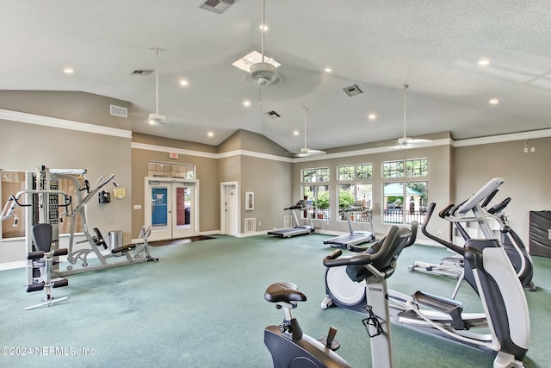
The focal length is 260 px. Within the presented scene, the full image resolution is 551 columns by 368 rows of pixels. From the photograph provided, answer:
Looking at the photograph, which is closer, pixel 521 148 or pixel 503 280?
pixel 503 280

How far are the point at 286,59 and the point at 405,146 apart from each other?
321cm

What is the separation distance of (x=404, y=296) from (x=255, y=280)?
2410 millimetres

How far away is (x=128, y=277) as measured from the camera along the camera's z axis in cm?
480

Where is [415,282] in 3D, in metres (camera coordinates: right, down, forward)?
(2.38, 1.67, 4.50)

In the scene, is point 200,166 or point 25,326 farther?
point 200,166

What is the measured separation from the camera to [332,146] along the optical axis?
10.3 m

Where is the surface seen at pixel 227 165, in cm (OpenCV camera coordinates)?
(-179, -68, 991)

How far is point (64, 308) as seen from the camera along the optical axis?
3.48 m

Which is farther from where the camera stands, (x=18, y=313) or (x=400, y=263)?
(x=400, y=263)

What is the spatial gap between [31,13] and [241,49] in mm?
3166

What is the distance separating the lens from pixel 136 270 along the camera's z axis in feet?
17.2

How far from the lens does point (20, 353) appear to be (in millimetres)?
2498

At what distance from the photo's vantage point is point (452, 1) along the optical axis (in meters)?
2.71

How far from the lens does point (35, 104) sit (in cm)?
559

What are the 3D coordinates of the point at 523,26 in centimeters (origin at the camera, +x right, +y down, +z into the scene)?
(266, -169, 283)

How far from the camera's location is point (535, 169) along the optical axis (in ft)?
22.5

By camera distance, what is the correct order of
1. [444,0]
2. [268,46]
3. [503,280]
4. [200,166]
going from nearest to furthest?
[503,280]
[444,0]
[268,46]
[200,166]

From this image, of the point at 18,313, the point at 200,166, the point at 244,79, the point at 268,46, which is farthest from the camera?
the point at 200,166

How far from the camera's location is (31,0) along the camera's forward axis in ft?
9.87

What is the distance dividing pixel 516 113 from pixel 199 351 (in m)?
7.80

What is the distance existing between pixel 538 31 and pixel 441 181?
554 cm

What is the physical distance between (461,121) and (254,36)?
5.89m
